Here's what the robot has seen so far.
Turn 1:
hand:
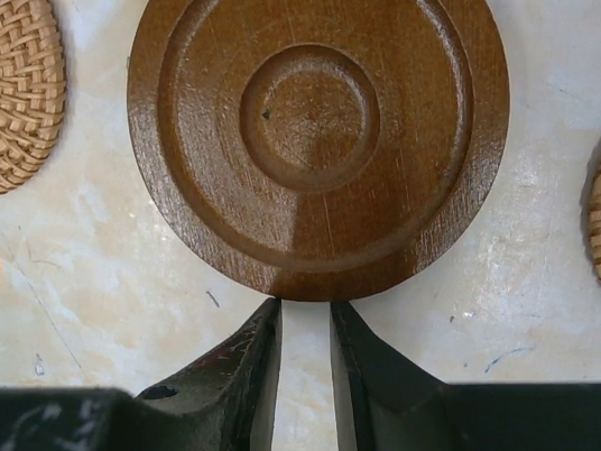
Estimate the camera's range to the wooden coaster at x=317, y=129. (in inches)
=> 5.1 inches or so.
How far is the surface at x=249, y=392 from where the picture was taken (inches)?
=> About 2.9 inches.
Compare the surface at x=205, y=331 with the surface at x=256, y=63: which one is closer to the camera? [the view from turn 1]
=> The surface at x=256, y=63 is nearer the lens.
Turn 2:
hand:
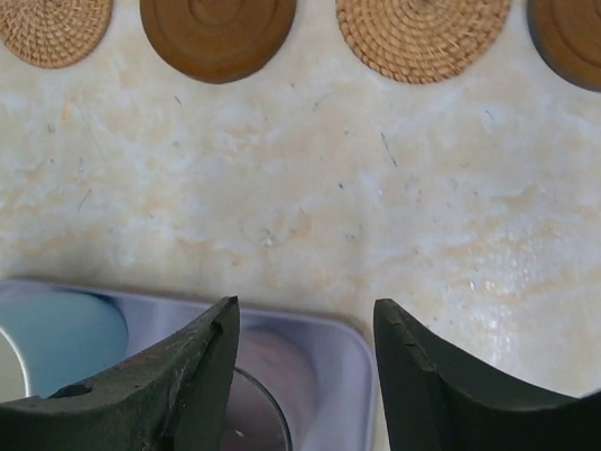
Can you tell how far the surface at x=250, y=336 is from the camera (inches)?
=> Looks like 11.3 inches.
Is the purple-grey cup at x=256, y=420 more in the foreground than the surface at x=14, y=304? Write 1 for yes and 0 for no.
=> 0
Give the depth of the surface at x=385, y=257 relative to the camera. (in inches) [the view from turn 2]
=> Close to 11.3 inches.
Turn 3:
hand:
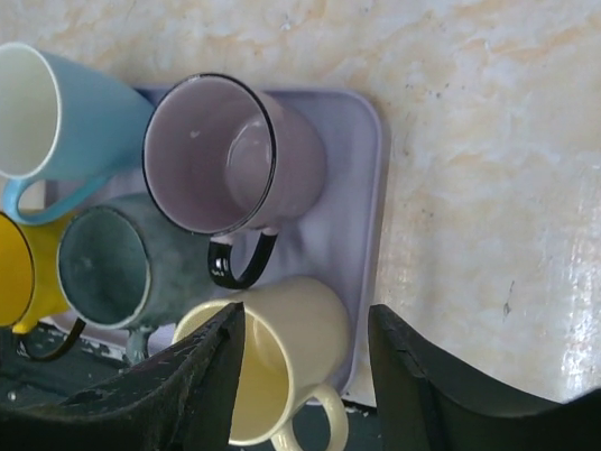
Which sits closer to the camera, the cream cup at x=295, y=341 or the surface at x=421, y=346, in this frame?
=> The surface at x=421, y=346 is nearer.
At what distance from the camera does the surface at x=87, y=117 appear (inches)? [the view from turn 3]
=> Approximately 11.1 inches.
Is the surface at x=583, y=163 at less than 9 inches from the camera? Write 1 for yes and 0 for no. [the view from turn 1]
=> 1
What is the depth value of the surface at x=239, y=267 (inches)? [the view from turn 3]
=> The camera is 13.4 inches from the surface at x=239, y=267.
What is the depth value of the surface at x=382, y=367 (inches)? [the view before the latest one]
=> The depth is 4.7 inches.
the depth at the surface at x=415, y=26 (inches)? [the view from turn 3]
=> 11.1 inches or so.
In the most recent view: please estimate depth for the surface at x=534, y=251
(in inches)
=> Roughly 10.3 inches from the viewpoint.
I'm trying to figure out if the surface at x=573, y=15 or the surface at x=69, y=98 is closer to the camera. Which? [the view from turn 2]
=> the surface at x=573, y=15
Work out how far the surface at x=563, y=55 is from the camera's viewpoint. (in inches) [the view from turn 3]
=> It's 9.9 inches away.
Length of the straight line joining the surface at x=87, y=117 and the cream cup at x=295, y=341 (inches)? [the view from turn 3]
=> Somewhere around 7.5 inches.
